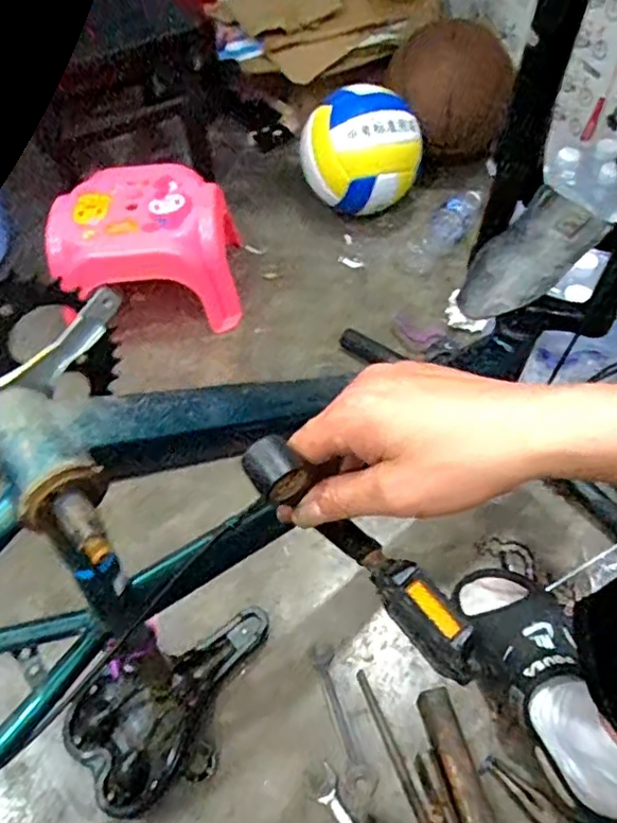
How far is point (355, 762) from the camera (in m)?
0.70
